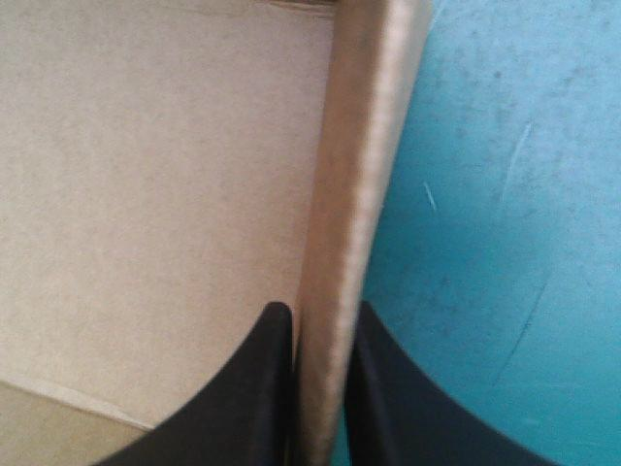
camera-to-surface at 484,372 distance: 17 centimetres.
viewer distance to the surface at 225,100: 16 centimetres.
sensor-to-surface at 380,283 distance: 17 centimetres.
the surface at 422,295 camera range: 17 centimetres.
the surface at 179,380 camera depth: 19 centimetres.
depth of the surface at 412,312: 17 centimetres.
